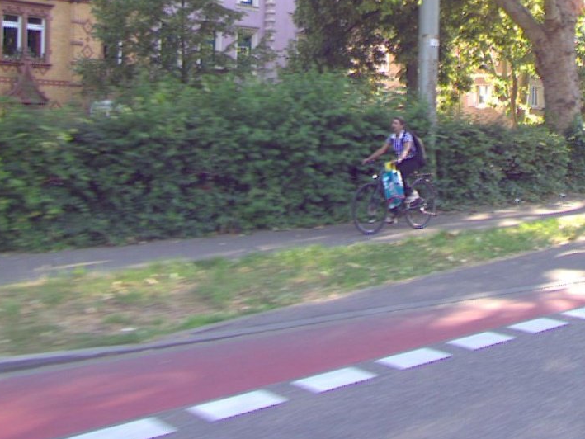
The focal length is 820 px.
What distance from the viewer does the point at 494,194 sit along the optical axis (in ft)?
48.0

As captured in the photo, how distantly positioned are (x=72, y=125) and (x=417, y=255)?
14.3ft

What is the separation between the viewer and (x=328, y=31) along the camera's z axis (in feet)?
99.7

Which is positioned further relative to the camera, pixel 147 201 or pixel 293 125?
pixel 293 125

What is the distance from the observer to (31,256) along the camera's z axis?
28.3ft

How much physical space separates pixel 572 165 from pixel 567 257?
26.2ft

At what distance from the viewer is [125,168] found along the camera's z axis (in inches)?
389

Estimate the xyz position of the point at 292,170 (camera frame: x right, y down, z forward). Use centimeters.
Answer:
(1, -69, 1178)

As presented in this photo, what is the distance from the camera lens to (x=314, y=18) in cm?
2909

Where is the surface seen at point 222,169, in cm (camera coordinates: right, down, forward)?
(-98, -68, 1145)

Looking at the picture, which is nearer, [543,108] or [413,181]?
[413,181]

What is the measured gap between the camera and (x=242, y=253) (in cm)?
888

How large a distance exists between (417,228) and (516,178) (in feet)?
16.8

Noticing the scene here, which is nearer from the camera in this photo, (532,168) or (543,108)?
(532,168)

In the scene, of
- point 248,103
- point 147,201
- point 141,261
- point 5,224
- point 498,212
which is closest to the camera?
point 141,261

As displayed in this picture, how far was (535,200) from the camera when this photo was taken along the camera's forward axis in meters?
14.9

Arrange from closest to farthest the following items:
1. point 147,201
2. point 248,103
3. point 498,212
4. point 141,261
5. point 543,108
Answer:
point 141,261
point 147,201
point 248,103
point 498,212
point 543,108

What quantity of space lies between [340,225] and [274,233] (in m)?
1.29

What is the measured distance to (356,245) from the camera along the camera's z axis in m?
9.84

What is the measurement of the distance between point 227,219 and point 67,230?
2178 millimetres

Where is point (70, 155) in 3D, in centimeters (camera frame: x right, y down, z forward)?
(-259, -72, 950)

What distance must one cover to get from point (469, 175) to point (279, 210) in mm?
4400

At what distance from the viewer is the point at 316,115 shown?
11.8 metres
